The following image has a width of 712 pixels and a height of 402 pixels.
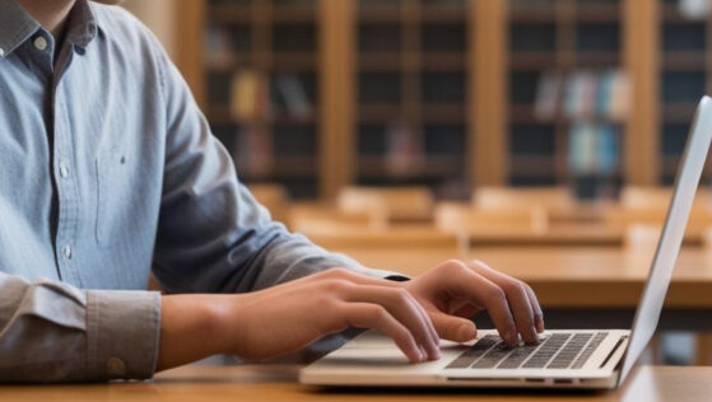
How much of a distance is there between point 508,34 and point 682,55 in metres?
1.14

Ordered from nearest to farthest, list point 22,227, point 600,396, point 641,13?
point 600,396, point 22,227, point 641,13

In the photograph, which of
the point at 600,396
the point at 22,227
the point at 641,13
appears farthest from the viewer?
the point at 641,13

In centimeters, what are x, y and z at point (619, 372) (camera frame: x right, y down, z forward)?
(20, 13, 107)

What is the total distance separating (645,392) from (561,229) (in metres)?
3.99

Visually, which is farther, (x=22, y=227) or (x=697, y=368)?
(x=22, y=227)

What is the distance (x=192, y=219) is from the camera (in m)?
1.64

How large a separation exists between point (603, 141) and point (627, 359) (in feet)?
27.1

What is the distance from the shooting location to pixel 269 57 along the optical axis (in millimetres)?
9329

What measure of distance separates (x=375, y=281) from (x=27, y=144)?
462 mm

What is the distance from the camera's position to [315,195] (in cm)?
947

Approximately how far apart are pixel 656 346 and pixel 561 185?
19.0 ft

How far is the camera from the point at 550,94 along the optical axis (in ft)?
30.3

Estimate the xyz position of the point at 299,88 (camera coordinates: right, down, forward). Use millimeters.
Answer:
(-375, -755, 9383)

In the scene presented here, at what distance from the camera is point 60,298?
1115 millimetres

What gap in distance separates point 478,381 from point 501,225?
13.3ft

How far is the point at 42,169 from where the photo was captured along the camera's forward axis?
1.42 m

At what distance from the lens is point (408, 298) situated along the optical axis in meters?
1.10

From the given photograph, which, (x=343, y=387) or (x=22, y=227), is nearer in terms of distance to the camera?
(x=343, y=387)

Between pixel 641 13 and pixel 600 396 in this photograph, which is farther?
pixel 641 13

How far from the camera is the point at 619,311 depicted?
8.13ft

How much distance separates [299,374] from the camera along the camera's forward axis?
3.73 feet

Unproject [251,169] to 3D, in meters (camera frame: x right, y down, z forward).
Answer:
(-0.70, -0.21, 9.44)
